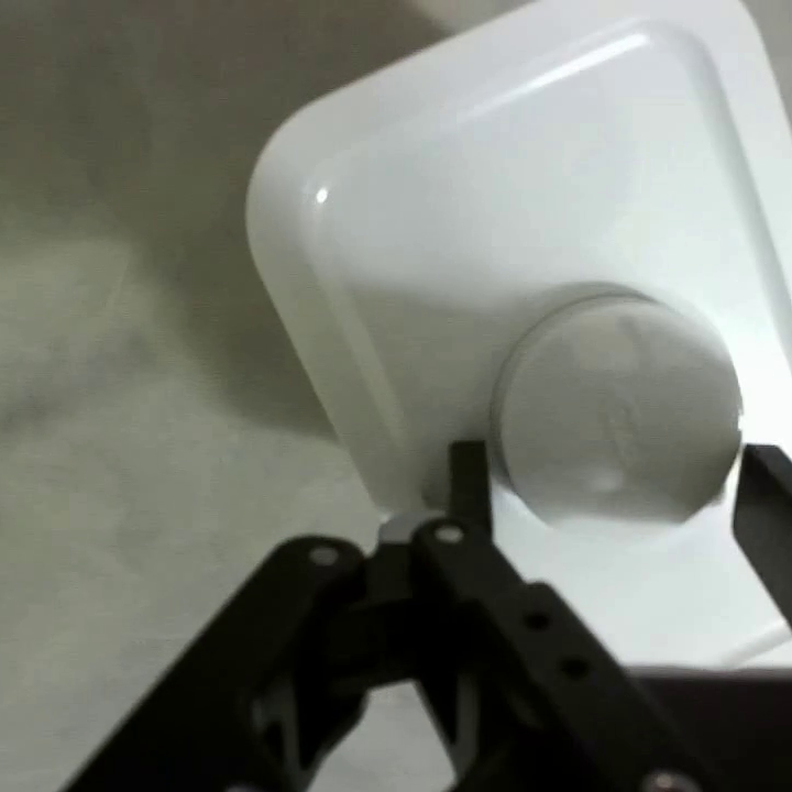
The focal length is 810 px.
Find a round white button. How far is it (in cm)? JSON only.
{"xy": [619, 409], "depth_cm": 15.9}
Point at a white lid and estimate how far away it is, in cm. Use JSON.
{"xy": [541, 198], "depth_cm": 15.7}
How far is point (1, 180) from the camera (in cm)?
28.8
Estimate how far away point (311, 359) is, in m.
0.163
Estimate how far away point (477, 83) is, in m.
0.150
